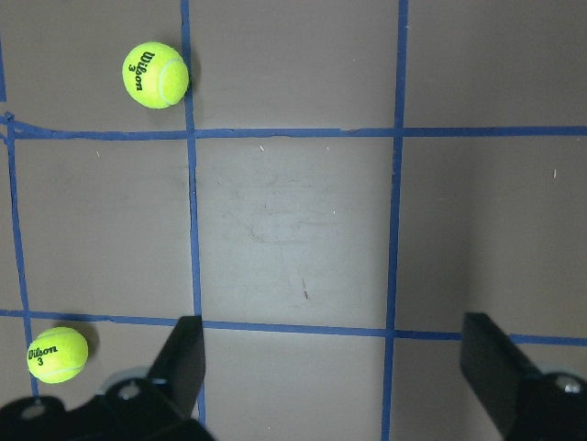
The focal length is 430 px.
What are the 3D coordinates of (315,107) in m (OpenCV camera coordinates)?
(0.016, -0.124, 0.477)

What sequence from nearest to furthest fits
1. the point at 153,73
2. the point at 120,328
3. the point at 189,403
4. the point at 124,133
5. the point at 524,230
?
the point at 189,403, the point at 153,73, the point at 524,230, the point at 124,133, the point at 120,328

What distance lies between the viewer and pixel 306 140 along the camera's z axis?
1.589ft

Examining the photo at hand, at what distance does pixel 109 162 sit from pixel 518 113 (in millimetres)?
467

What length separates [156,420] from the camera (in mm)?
85

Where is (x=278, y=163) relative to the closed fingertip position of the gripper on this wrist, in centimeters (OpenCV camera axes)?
(-3.8, -10.1, 33.4)

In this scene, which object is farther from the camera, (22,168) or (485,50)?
(22,168)

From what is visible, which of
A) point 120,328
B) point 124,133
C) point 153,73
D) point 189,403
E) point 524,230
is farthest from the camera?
point 120,328

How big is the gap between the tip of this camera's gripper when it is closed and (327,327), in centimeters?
37.4

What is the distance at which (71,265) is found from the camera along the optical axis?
0.547 meters

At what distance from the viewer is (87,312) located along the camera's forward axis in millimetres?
557

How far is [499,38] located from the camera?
1.454 feet

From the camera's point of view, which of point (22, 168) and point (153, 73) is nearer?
point (153, 73)

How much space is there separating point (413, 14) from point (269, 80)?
16.7cm

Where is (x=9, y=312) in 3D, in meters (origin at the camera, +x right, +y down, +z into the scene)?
(-0.389, 0.126, 0.571)

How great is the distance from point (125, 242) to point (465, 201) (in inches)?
16.04

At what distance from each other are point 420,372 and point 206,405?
0.276 m

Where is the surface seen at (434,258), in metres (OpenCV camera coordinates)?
(0.152, 0.045, 0.491)

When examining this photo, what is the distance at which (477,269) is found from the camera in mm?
487

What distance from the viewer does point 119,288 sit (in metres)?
0.545

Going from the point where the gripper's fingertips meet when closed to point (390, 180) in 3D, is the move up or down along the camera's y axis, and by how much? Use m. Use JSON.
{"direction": "up", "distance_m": 0.081}

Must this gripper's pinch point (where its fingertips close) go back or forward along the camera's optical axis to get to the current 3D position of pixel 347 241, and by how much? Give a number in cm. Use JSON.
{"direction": "forward", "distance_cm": 34.0}

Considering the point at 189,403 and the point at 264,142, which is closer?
the point at 189,403

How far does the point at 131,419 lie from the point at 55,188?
0.524 metres

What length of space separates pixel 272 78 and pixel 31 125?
11.92 inches

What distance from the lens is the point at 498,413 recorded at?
0.116m

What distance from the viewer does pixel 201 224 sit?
517 mm
